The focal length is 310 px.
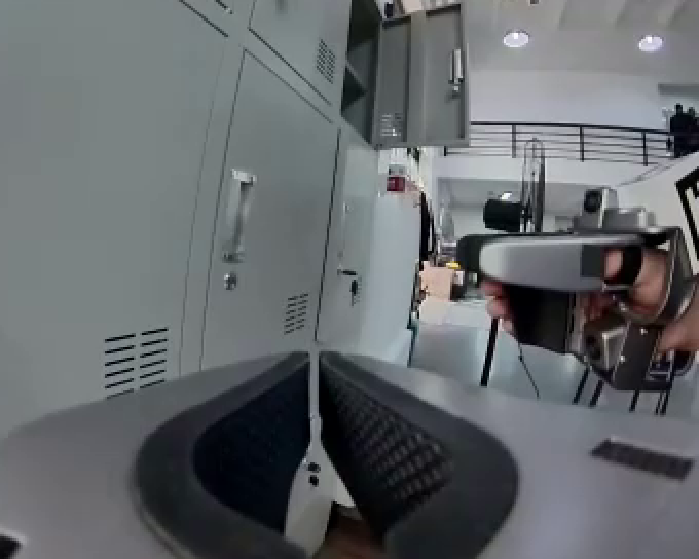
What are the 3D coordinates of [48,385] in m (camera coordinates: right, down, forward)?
(-0.221, 0.095, 0.175)

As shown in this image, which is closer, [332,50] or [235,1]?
[235,1]

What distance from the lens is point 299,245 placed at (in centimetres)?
48.9

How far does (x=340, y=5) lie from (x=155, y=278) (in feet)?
2.013

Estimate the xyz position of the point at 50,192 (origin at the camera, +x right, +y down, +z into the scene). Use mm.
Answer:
(-204, -49, 150)

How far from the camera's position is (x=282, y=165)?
1.327 ft

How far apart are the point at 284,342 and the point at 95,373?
30.6 cm

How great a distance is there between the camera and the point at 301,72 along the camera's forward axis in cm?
39.9

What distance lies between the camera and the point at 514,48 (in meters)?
4.237

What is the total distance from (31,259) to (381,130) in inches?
31.54

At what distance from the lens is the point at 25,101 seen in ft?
0.371

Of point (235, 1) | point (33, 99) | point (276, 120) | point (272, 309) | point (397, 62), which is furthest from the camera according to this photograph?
point (397, 62)

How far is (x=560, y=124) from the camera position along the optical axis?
182.61 inches

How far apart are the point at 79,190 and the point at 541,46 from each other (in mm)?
6460

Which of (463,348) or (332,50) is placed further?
(463,348)

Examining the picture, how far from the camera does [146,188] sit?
223mm

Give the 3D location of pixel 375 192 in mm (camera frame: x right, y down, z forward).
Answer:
(72, -230, 807)

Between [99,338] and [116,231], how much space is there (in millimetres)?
91

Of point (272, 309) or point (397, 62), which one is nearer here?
point (272, 309)

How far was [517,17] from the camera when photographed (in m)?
3.564

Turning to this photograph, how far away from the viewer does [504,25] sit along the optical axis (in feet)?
12.525

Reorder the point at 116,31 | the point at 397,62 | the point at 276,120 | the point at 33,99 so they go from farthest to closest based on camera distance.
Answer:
the point at 397,62 > the point at 276,120 > the point at 116,31 > the point at 33,99

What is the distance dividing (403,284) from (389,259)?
0.276 m
